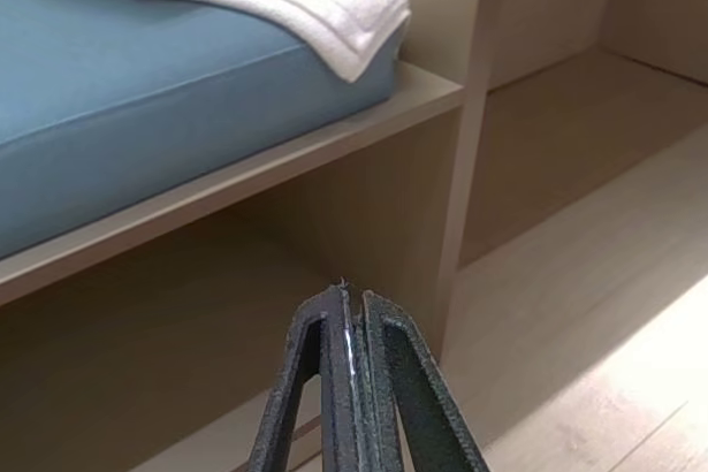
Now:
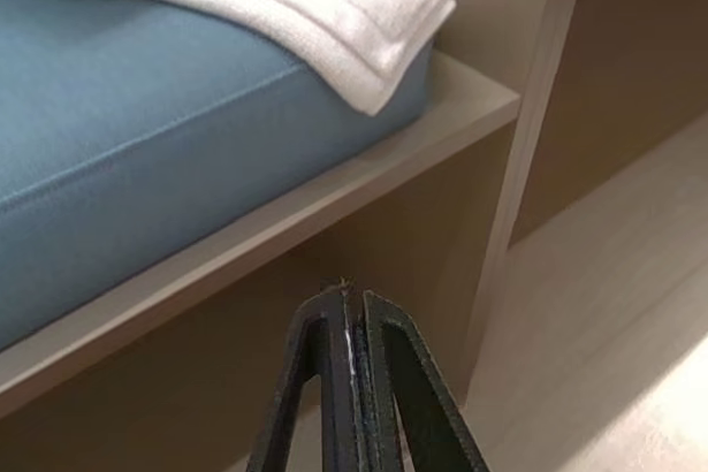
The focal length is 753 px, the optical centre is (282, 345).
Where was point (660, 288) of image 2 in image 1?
[605, 289]
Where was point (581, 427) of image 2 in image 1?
[538, 392]
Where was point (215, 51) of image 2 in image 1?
[244, 31]
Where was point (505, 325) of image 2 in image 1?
[474, 315]
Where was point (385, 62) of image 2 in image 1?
[360, 44]
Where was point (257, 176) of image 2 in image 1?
[270, 122]
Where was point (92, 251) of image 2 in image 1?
[158, 156]
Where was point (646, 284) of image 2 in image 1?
[594, 287]
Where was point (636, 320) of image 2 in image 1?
[585, 313]
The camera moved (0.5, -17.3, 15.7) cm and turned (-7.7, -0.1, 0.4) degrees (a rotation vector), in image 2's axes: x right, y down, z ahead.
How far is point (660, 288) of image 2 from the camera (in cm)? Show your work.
Match in image 1: (605, 289)
Lens distortion: small
Corrected for the turn = (605, 289) rotated by (7.7, 0.1, -0.4) degrees = (612, 183)
Shift in y = 183 - 288 = -105 px
Pixels from centre = 183 - 345 = -162 px
Depth = (focal length * move down - pixels from centre * move ahead) / shift = (753 * (-17.3) - (-162) * 15.7) / (-105) = (-13026.9 - (-2543.4)) / (-105) = -10483.5 / (-105) = 99.8 cm
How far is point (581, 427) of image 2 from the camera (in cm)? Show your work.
Match in image 1: (538, 392)
Lens distortion: small
Corrected for the turn = (538, 392) rotated by (7.7, 0.1, -0.4) degrees = (540, 289)
Shift in y = 289 - 427 = -138 px
Pixels from centre = 289 - 345 = -56 px
Depth = (focal length * move down - pixels from centre * move ahead) / shift = (753 * (-17.3) - (-56) * 15.7) / (-138) = (-13026.9 - (-879.2)) / (-138) = -12147.7 / (-138) = 88.0 cm
